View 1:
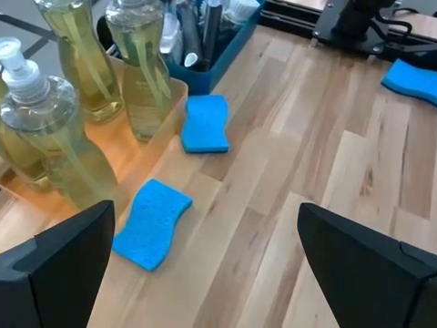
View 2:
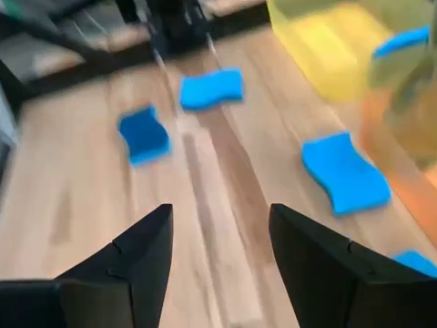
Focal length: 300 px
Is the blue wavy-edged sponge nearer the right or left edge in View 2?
Right.
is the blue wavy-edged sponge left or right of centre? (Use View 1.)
Left.
